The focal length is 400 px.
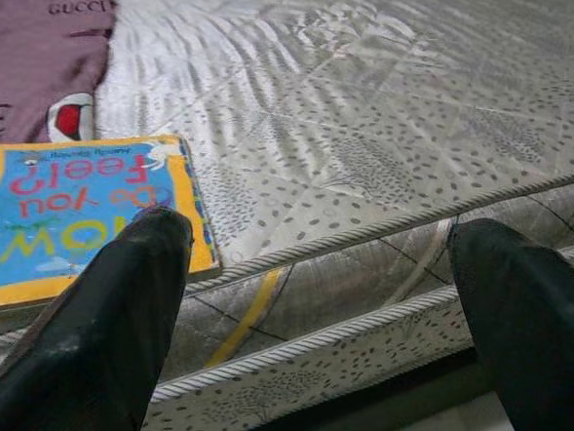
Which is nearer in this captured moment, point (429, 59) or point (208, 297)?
point (208, 297)

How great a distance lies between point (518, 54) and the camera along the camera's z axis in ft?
1.803

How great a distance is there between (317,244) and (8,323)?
208mm

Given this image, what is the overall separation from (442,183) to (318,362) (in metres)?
0.189

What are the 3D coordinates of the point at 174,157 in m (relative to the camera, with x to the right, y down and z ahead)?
(-0.107, -0.055, 0.377)

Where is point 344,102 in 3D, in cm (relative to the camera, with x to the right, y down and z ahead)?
(6.7, -13.2, 46.1)

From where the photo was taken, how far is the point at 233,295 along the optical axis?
28.1 centimetres

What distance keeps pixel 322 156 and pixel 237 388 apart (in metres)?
0.220

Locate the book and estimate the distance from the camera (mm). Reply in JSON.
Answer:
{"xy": [85, 216], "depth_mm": 302}

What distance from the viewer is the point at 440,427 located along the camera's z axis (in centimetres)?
58.2

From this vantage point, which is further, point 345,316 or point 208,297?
point 345,316

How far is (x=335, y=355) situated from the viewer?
1.091ft

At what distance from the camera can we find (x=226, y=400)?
0.317 meters

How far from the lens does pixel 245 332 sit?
288 mm

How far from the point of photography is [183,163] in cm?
37.1

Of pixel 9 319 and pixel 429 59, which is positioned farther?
pixel 429 59

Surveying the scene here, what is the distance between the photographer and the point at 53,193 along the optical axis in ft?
1.046

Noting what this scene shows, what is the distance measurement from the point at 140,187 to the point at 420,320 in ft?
0.877
